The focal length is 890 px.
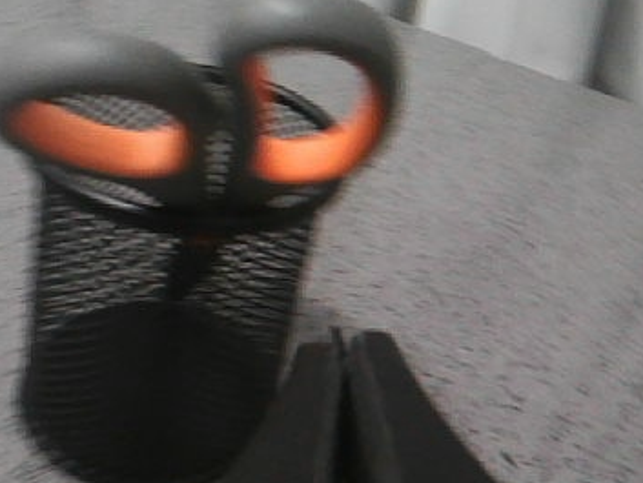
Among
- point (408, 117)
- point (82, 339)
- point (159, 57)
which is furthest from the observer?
point (408, 117)

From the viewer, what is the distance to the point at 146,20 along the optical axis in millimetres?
560

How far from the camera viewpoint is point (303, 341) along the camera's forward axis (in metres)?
0.337

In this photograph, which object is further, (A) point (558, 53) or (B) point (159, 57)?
(A) point (558, 53)

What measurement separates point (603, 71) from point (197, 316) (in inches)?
19.06

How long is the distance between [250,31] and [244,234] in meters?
0.082

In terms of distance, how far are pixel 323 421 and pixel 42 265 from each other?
6.99 inches

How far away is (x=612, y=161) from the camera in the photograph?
52.1 cm

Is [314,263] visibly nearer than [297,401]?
No

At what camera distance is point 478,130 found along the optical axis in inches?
20.58

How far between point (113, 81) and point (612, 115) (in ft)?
1.590

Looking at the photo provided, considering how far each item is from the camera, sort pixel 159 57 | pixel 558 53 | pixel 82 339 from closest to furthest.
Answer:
pixel 159 57 → pixel 82 339 → pixel 558 53

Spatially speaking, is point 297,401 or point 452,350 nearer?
point 297,401

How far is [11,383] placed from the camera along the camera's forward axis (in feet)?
0.962

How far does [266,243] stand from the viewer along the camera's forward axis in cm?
24.2

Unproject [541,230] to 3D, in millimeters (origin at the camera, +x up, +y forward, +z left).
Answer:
(5, 439, -109)

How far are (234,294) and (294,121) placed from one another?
0.199 feet

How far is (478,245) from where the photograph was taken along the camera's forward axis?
41.6 cm

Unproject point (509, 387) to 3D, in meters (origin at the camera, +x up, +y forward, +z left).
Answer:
(-0.054, 0.336, -0.070)

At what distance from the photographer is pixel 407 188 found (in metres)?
0.449

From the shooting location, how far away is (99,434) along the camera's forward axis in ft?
0.884

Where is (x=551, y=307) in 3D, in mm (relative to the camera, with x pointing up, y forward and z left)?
(-28, 385, -99)

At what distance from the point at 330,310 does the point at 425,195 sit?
11.6 centimetres
